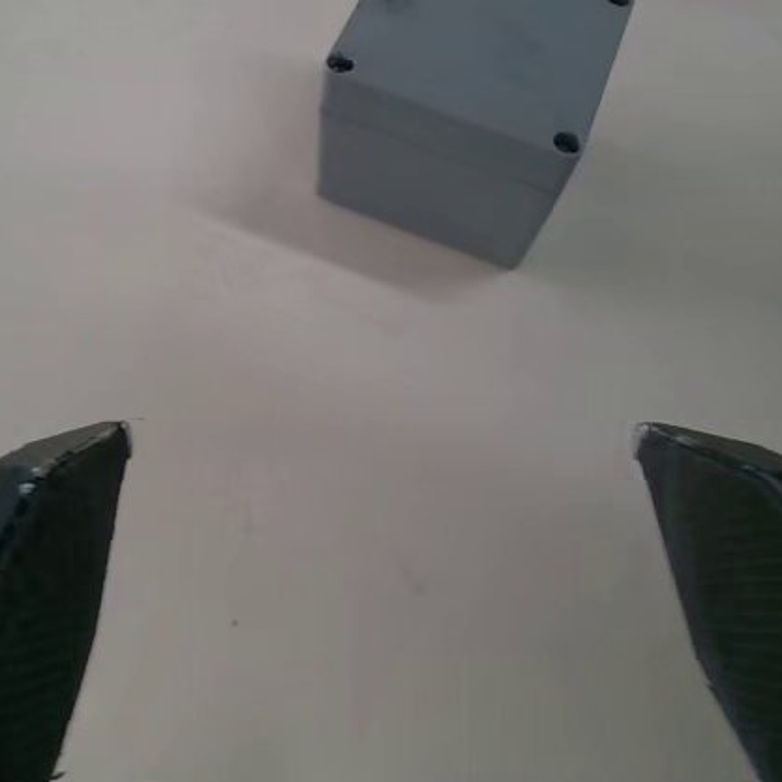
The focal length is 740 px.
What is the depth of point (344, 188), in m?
0.244
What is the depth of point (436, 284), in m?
0.244
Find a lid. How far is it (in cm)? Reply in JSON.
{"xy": [482, 42], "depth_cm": 21.5}
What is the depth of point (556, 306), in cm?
24.3
